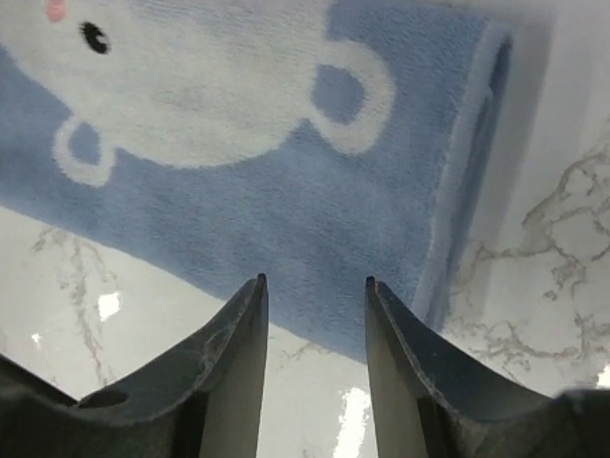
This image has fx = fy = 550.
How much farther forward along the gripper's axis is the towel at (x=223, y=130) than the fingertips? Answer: Around 76 mm to go.
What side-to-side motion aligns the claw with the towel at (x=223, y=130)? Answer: That's 34 mm to the left.
